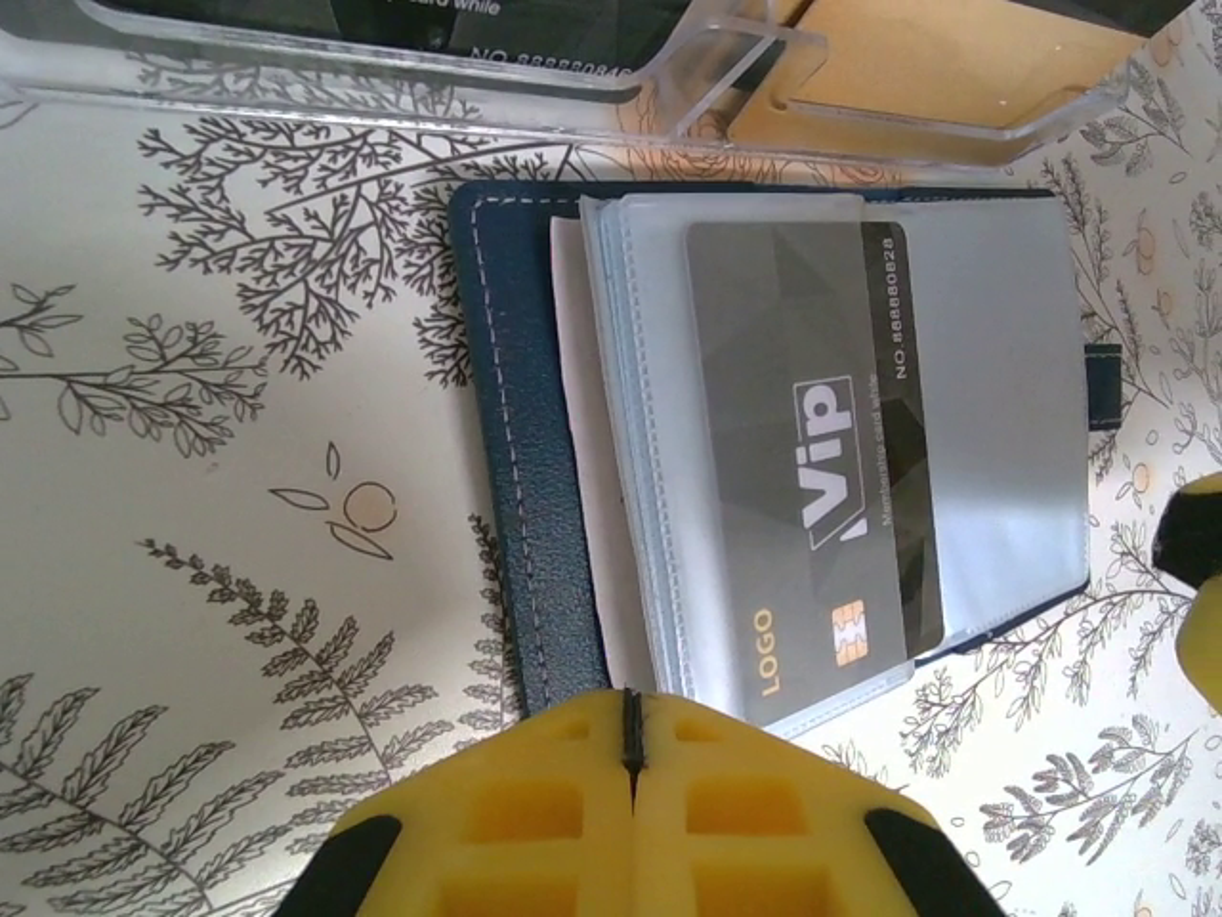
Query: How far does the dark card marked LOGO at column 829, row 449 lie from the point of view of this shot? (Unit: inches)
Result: The dark card marked LOGO at column 829, row 449 lies at roughly 5.4 in from the camera.
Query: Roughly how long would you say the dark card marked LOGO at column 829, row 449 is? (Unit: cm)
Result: The overall length of the dark card marked LOGO at column 829, row 449 works out to 2.9 cm.
